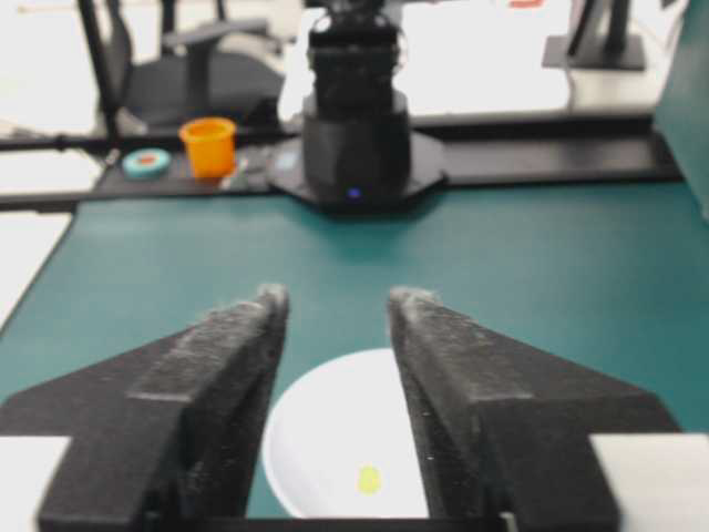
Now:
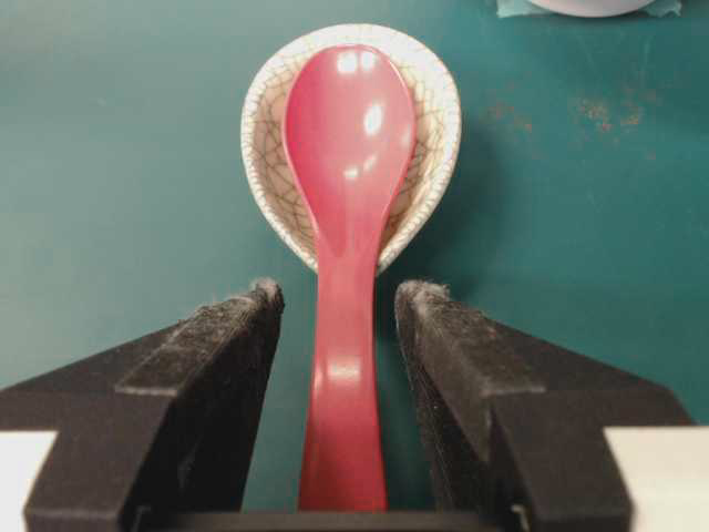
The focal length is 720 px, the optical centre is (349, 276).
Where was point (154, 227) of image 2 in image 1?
out of view
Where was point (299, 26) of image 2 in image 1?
out of view
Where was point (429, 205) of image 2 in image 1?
out of view
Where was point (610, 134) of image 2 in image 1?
out of view
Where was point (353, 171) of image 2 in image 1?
out of view
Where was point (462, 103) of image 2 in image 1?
out of view
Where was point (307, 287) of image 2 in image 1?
out of view
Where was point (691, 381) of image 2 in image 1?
out of view
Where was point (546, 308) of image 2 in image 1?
out of view
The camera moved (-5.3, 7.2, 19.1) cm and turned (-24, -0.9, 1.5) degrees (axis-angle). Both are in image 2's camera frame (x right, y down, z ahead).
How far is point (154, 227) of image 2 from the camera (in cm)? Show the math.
Same point in image 1: out of view, so can't triangulate
Estimated depth ~ 22.3 cm
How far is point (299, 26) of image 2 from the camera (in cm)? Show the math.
Same point in image 1: out of view, so can't triangulate
Estimated depth ~ 27.0 cm
